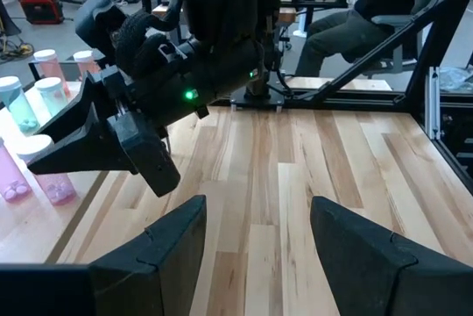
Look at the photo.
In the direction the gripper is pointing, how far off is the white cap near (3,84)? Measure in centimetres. approximately 23.5 centimetres
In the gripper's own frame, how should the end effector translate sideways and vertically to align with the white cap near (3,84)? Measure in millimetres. left: 281 millimetres, up: 27 millimetres
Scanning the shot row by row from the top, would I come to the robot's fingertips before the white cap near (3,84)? no
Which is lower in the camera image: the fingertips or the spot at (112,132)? the fingertips
